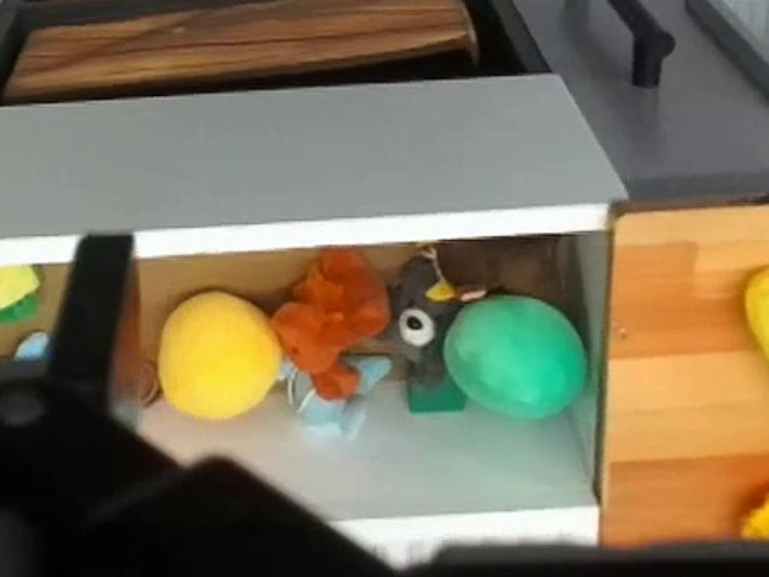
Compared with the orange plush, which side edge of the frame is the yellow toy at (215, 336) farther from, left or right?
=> right
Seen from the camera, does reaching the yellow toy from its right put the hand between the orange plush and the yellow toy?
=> yes
